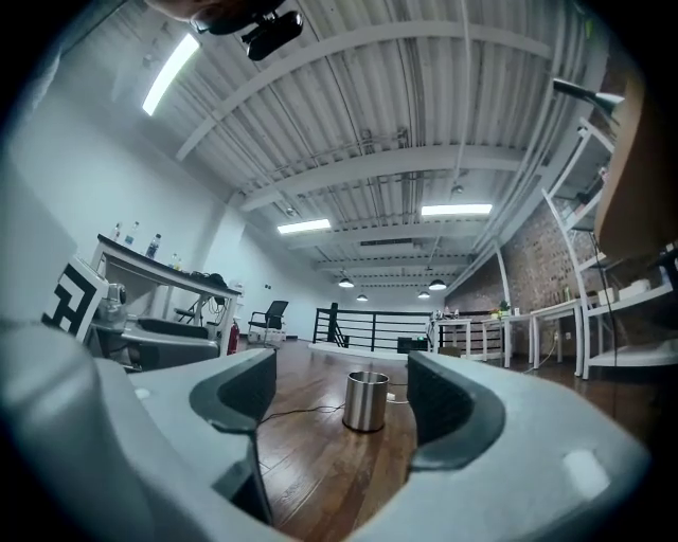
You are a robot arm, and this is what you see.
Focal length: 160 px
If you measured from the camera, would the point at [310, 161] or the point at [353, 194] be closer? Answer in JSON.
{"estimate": "point at [310, 161]"}
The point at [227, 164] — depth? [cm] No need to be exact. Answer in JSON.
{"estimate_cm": 224}
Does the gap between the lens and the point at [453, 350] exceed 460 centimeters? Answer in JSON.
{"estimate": false}
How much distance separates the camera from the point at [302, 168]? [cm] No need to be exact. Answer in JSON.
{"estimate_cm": 244}
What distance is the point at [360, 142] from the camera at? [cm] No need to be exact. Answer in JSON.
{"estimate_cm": 191}
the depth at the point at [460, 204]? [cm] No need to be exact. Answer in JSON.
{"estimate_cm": 202}
